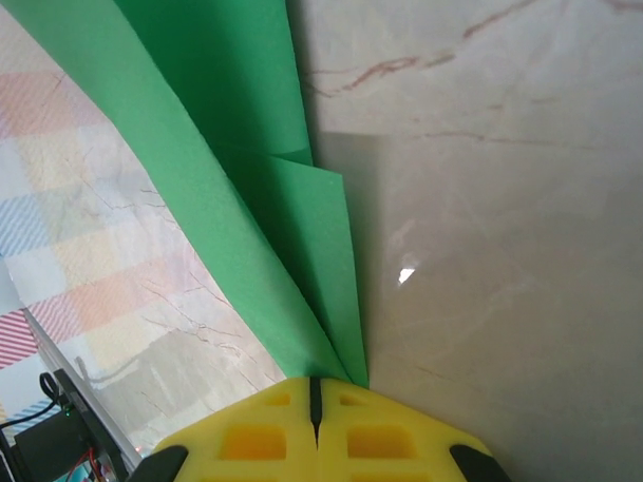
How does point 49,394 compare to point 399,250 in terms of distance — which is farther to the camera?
point 49,394

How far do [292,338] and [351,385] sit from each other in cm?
1.5

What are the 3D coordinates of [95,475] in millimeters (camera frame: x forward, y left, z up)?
(447, 250, -259)

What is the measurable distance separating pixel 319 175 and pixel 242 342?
67mm

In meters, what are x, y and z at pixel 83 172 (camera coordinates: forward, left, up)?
(0.169, 0.099, 0.029)

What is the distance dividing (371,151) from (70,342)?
41.1 cm

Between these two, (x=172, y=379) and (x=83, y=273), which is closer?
(x=172, y=379)

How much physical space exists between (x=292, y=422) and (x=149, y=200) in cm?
9.0

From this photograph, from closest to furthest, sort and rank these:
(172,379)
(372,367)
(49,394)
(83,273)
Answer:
(372,367)
(172,379)
(83,273)
(49,394)

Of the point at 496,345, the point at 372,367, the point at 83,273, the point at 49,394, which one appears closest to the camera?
the point at 496,345

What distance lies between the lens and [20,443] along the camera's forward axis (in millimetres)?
407

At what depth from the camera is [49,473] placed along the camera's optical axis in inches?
16.11

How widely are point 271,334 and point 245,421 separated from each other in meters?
0.026

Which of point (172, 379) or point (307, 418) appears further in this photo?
point (172, 379)

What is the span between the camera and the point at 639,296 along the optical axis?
45mm

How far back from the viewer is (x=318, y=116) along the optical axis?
68 millimetres

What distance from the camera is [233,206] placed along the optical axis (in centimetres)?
8.1

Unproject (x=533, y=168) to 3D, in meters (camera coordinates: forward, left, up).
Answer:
(0.048, -0.024, 0.008)

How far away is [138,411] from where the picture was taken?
0.832 ft

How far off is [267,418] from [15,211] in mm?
381

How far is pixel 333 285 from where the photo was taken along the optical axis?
0.247 ft

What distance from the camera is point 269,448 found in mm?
70

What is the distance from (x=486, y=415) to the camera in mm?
64
